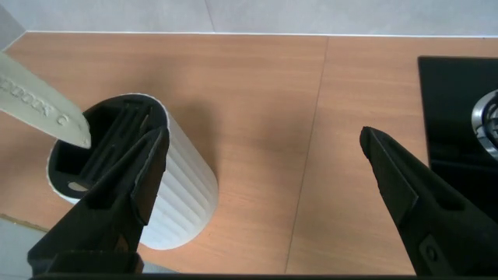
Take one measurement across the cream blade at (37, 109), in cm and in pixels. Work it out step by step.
True size ≈ 3.8 cm
Edge pixels: (27, 123), (52, 89)
Apparent size = √((52 − 27)² + (123 − 89)²) = 42 px
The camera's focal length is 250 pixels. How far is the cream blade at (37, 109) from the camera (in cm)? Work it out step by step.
Distance from the camera = focal length × true size ÷ apparent size = 250 × 3.8 ÷ 42 = 22.6 cm
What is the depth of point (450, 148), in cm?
40.5
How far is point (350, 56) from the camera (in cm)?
57.2
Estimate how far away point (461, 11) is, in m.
0.500
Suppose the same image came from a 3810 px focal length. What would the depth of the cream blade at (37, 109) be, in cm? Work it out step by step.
Distance from the camera = focal length × true size ÷ apparent size = 3810 × 3.8 ÷ 42 = 344.7 cm
